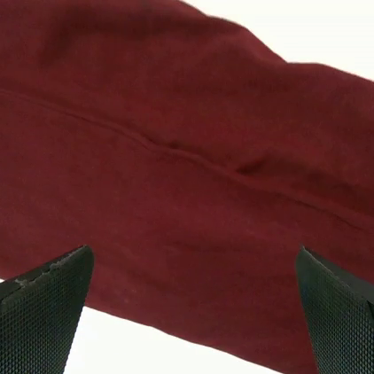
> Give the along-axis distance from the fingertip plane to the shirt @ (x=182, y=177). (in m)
0.076 m
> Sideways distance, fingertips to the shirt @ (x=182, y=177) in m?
0.010 m left
